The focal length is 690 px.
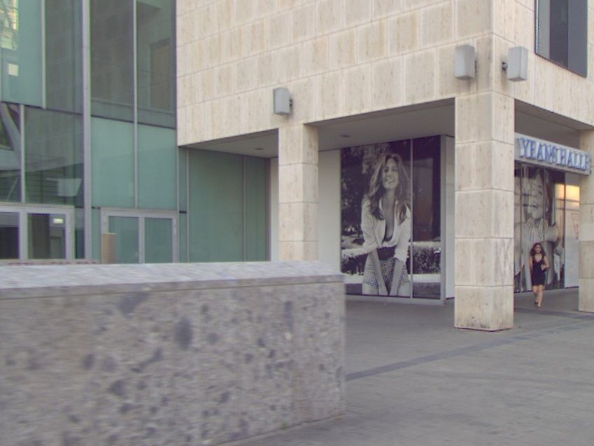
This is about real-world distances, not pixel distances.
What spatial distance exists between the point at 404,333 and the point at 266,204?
10.5 m

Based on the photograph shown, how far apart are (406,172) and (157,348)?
13577mm

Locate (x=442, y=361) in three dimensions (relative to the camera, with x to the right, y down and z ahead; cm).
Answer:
(195, 177, 903)

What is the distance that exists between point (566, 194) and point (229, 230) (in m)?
10.8

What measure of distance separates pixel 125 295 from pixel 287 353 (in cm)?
164

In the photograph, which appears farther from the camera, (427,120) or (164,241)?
(164,241)

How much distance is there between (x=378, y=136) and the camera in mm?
18161

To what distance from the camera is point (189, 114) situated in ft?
62.6

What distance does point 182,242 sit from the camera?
1953 cm

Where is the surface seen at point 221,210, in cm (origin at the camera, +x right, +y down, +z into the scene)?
(-215, -33, 2048)

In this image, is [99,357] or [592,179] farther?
[592,179]

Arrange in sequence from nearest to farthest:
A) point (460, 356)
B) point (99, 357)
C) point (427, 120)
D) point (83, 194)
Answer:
point (99, 357), point (460, 356), point (427, 120), point (83, 194)

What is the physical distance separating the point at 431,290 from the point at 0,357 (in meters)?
13.9

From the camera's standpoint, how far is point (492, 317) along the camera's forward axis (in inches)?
484

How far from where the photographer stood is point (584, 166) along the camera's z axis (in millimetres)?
15402

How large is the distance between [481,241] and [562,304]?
5.31 m

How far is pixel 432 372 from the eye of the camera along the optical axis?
27.1 ft

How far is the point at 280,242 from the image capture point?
16.3 meters

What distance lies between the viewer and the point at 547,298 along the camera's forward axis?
18091 millimetres

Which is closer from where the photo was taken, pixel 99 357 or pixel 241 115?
pixel 99 357

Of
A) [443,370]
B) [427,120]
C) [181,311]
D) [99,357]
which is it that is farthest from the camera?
[427,120]

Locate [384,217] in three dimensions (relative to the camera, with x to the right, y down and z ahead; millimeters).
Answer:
(2355, -137, 18442)

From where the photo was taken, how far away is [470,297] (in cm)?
1264
